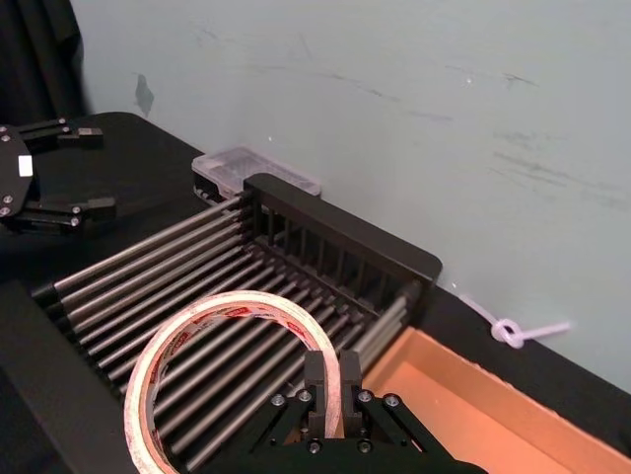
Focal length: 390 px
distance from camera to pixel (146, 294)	36 cm
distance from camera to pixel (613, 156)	27 cm
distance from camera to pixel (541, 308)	35 cm
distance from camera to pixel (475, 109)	32 cm
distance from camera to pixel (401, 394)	31 cm
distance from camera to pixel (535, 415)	27 cm
